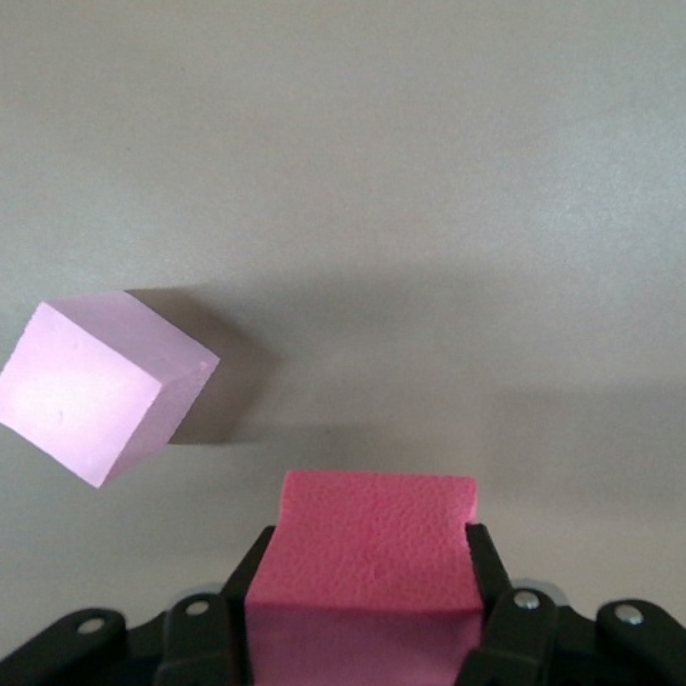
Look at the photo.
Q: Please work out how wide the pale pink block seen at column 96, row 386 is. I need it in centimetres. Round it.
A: 9 centimetres
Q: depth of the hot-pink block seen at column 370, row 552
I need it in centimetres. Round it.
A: 13 centimetres
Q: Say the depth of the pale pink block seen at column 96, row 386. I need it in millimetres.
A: 233 millimetres
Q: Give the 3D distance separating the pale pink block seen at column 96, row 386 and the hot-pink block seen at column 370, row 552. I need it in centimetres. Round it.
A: 16 centimetres
